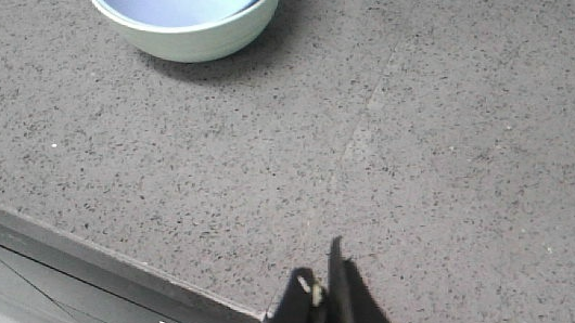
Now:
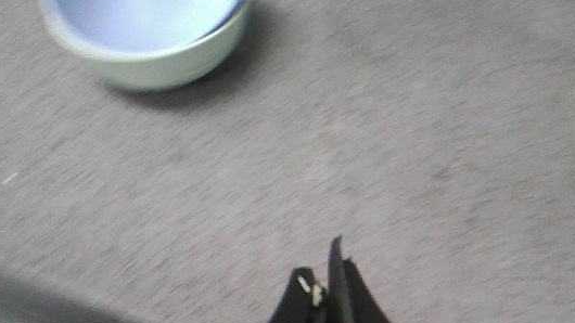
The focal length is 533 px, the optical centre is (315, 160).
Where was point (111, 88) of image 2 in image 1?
[148, 59]
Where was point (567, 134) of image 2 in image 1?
out of view
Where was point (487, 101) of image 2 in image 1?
[532, 81]
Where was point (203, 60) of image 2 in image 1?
[243, 32]
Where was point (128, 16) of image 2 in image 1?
out of view
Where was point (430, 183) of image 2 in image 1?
[472, 164]
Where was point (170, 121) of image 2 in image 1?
[208, 95]
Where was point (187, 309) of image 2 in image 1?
[227, 282]
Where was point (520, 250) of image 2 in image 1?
[565, 235]
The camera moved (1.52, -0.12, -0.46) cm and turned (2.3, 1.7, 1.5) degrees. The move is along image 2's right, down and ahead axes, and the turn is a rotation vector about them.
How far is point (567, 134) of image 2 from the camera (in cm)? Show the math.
In image 1: out of view, so can't triangulate
Depth ≈ 36.8 cm
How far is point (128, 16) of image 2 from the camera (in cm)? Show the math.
In image 1: out of view, so can't triangulate
Depth ≈ 39.9 cm
